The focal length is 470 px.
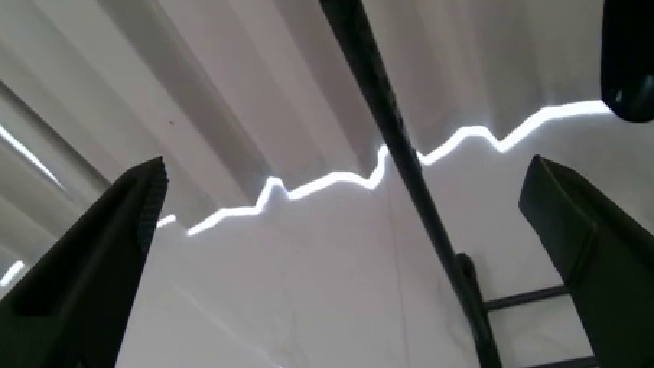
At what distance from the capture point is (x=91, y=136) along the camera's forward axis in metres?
1.25

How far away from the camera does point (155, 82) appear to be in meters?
1.11

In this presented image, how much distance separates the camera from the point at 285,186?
1325mm

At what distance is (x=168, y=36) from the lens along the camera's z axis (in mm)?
1062

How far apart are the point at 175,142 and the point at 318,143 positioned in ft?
1.25

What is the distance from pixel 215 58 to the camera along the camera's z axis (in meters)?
1.09

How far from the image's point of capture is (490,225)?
3.448 feet

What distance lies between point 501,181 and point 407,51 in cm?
37.2

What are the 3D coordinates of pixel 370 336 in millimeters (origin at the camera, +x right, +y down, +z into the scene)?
(88, 320, 984)

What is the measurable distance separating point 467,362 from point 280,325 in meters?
0.42

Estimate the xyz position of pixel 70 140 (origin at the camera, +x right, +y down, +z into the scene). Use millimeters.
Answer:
(-712, -119, 1263)

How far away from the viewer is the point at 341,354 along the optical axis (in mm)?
980

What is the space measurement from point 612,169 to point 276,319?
0.81 metres

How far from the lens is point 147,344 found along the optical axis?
118.7 centimetres

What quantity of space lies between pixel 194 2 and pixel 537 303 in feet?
3.05

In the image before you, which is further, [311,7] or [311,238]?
[311,238]

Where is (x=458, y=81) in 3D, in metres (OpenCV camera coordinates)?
(0.307, -0.241, 1.121)

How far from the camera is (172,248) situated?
1.39 m

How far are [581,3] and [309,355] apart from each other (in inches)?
36.43
